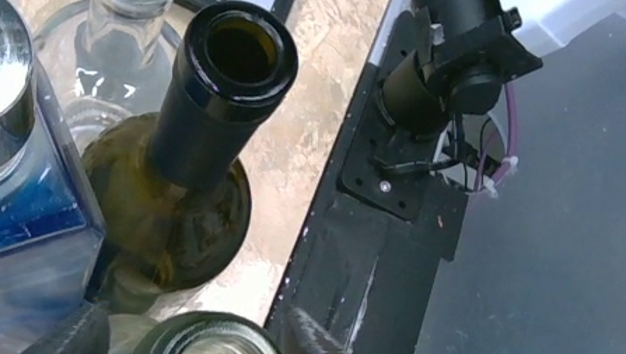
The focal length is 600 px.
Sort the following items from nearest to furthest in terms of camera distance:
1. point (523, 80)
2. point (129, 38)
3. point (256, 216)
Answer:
point (129, 38)
point (256, 216)
point (523, 80)

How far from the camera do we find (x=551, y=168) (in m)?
0.589

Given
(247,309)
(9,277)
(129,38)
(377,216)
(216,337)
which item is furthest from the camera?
(377,216)

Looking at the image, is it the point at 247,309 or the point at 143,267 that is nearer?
the point at 143,267

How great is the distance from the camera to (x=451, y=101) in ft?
1.510

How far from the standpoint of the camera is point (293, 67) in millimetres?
150

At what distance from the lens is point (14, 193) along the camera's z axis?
125mm

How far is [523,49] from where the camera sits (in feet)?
1.351

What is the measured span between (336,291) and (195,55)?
0.336 metres

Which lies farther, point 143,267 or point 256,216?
point 256,216

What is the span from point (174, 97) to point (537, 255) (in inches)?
17.98

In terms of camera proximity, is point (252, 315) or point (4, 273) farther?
point (252, 315)

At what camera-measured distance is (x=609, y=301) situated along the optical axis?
0.557 metres

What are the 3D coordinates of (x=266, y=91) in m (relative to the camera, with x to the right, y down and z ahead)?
(-0.011, -0.020, 0.145)

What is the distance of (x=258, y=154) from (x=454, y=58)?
0.159 meters

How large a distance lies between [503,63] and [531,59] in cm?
1.7

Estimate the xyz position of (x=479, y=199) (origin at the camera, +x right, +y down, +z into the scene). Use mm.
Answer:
(140, 20, 540)

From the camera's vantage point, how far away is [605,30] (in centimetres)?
70.0

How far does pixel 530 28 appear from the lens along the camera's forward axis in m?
0.394

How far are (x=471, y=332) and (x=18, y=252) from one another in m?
0.417

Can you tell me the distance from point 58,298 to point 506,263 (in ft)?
1.372

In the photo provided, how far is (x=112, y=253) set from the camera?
0.215m

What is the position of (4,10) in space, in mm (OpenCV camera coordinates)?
(-57, -31, 107)
